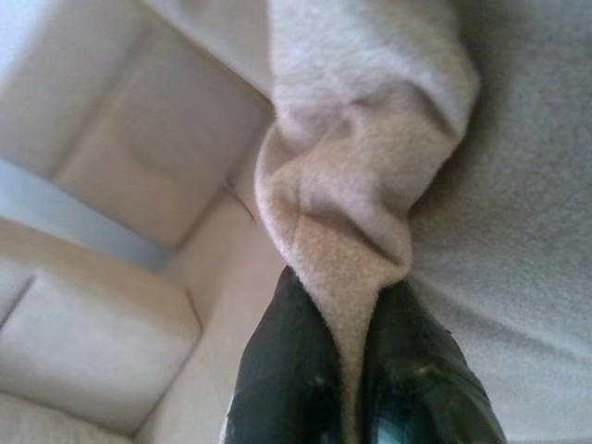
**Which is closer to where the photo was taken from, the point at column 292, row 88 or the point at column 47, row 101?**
The point at column 292, row 88

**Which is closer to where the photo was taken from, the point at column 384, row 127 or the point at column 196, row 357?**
The point at column 384, row 127

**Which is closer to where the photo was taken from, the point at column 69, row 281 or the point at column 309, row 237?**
The point at column 309, row 237

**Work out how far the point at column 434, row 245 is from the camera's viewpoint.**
About 8.1 cm

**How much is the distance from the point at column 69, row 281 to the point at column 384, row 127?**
About 94.2 cm

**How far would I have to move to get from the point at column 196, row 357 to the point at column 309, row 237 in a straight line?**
About 92.4 cm

